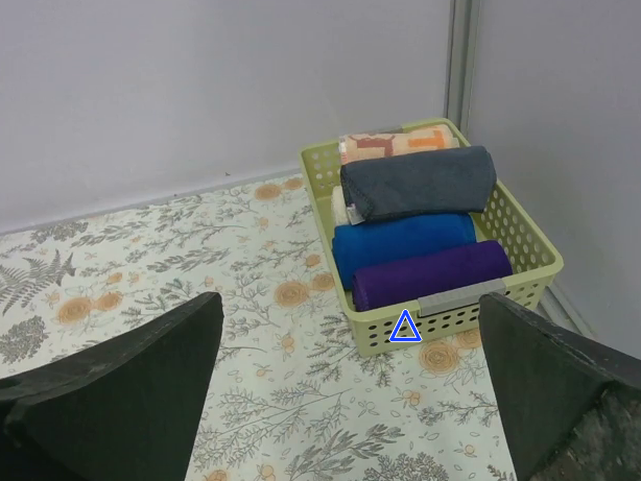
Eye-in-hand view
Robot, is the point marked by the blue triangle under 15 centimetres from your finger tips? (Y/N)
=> N
